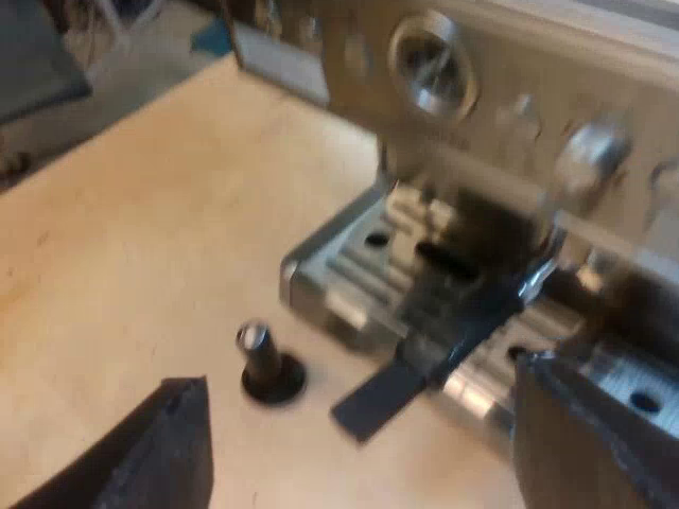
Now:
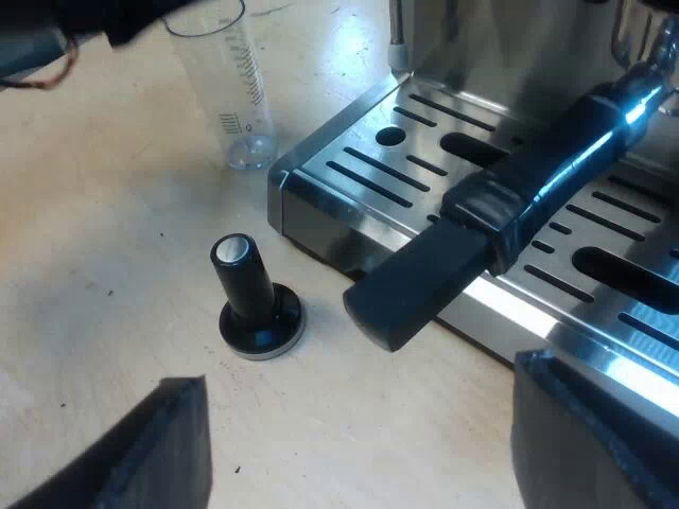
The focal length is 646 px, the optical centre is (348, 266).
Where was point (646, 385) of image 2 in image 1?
hidden
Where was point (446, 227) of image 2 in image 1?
[398, 366]
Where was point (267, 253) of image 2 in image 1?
[277, 325]
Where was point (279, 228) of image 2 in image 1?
[287, 305]
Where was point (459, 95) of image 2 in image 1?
[431, 207]
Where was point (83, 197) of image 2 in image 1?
[129, 265]
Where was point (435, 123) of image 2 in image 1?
[411, 232]
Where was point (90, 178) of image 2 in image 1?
[135, 247]
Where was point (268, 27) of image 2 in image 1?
[282, 113]
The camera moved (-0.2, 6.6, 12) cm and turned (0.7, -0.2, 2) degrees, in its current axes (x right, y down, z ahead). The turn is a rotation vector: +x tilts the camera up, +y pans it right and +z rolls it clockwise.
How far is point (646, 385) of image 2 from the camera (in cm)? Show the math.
Same point in image 1: hidden, so can't triangulate
Depth by eye: about 27.3 cm
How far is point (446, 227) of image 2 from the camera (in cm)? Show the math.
Same point in image 1: (398, 366)
Lens distortion: small
With the camera's turn undone = (398, 366) rotated by (-0.7, 0.2, -2) degrees = (404, 372)
Parallax in y = 372 - 227 = 145 px
Pixels from centre = 372 - 266 = 106 px
Depth = (focal length * move down - pixels from centre * move ahead) / parallax = (646 * 6.6 - 106 * 12) / 145 = (4263.6 - 1272) / 145 = 2991.6 / 145 = 20.6 cm
